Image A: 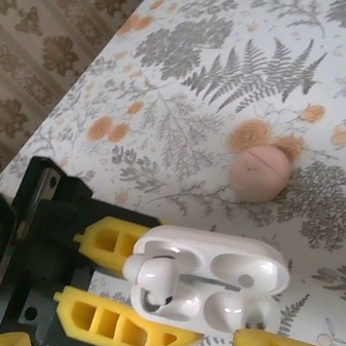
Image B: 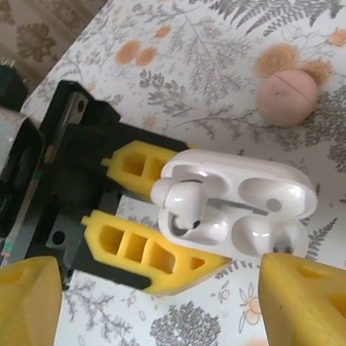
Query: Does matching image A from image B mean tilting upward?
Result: yes
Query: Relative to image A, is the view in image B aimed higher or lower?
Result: lower
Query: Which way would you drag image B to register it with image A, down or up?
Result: down
